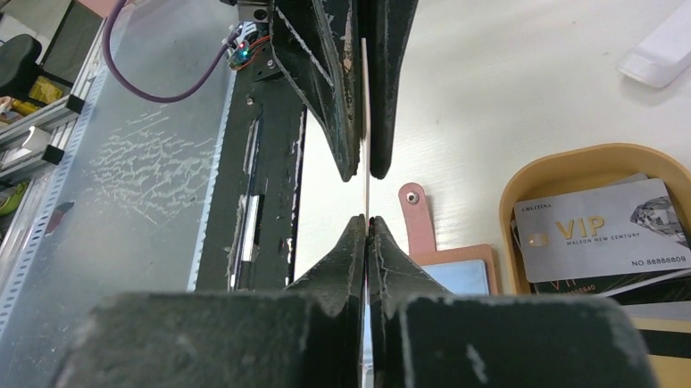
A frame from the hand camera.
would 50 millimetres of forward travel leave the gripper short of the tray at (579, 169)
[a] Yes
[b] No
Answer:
a
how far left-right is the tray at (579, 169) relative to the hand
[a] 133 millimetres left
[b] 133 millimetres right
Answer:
b
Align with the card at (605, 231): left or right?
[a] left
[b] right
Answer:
b
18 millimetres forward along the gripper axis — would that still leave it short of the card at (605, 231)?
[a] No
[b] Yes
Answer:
b
